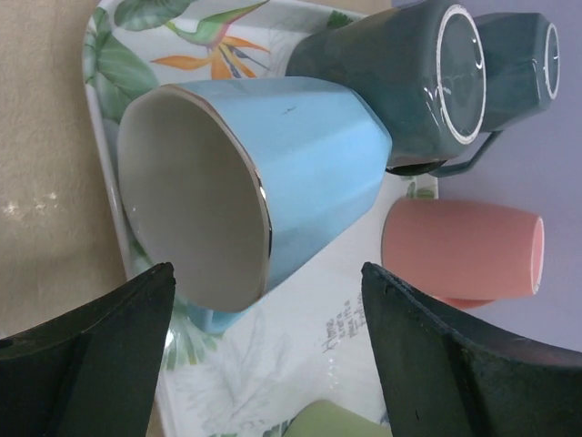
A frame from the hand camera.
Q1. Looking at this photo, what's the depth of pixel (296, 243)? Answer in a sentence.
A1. Pixel (296, 243) sits about 12.8cm away.

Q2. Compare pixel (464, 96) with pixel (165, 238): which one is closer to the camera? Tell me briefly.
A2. Going with pixel (165, 238).

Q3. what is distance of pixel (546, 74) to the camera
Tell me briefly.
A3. About 24.4cm from the camera.

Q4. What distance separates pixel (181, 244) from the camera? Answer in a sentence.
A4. The camera is 14.8cm from pixel (181, 244).

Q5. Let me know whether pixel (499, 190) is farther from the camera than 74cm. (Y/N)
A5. N.

